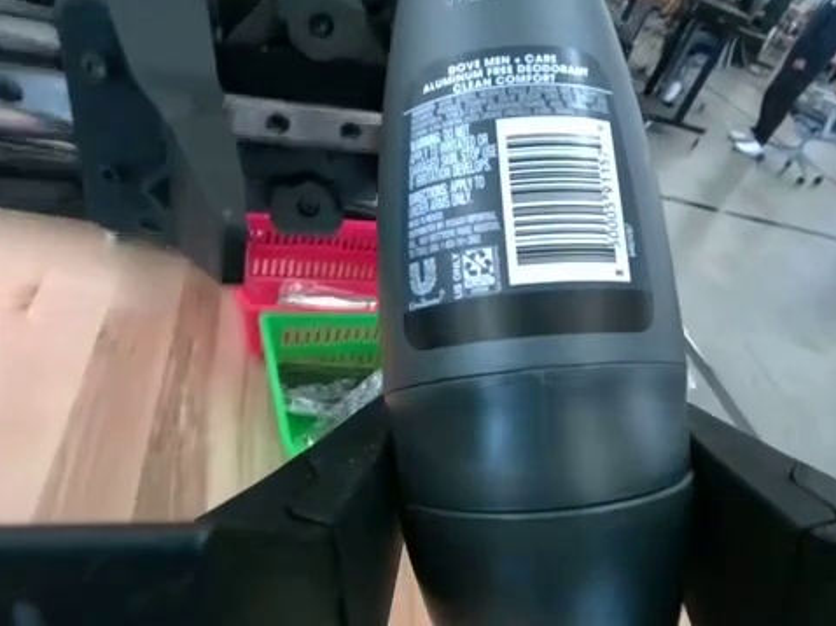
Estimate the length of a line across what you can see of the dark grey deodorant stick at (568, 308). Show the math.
Physical size: about 4.2 cm
Opposite edges: (381, 317), (676, 304)
Apparent size = sqrt((676 - 381)^2 + (317 - 304)^2) = 295 px
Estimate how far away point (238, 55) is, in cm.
15.0
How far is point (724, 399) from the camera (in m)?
2.20
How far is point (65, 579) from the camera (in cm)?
3.6
